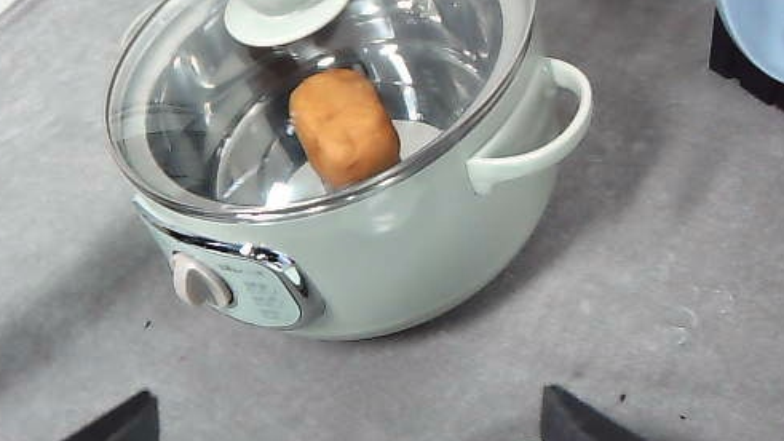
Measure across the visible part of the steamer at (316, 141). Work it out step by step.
True size: about 21.7 cm
Edges: (144, 223), (534, 39)
Size in pixels = sqrt((534 - 144)^2 + (223 - 39)^2) = 431 px
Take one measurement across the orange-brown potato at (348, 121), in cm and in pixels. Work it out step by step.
True size: about 5.2 cm
Edges: (302, 144), (383, 106)
Size in pixels = sqrt((383 - 302)^2 + (144 - 106)^2) = 89 px
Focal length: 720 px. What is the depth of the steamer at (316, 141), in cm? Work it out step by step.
Distance = focal length * true size / size in pixels = 720 * 21.7 / 431 = 36.3 cm
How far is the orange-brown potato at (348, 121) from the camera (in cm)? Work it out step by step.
Distance = focal length * true size / size in pixels = 720 * 5.2 / 89 = 42.1 cm
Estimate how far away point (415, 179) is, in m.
0.32
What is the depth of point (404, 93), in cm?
49.0
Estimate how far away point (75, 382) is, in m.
0.48
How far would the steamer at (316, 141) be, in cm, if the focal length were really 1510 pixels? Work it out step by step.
Distance = focal length * true size / size in pixels = 1510 * 21.7 / 431 = 76.0 cm
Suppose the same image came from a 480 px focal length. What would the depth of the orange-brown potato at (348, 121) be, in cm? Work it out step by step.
Distance = focal length * true size / size in pixels = 480 * 5.2 / 89 = 28.0 cm
